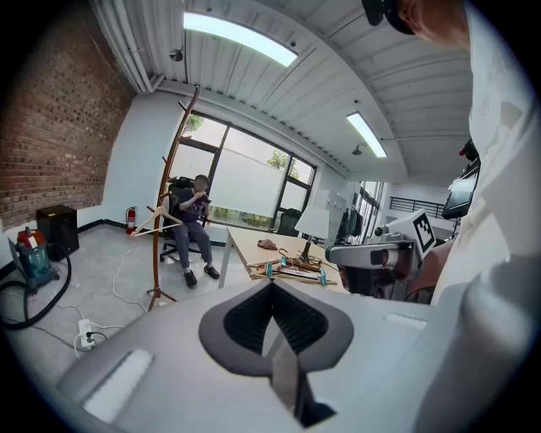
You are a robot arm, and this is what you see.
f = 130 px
[INFO] camera depth of the stand at <160, 195>: 2.1 feet
